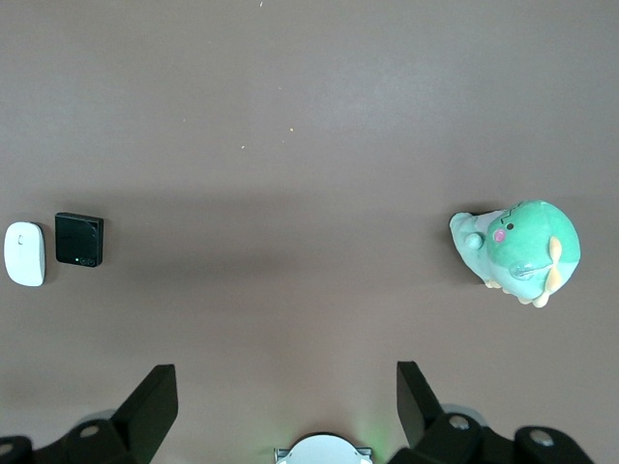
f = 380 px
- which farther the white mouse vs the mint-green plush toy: The white mouse
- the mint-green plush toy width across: 15.7 cm
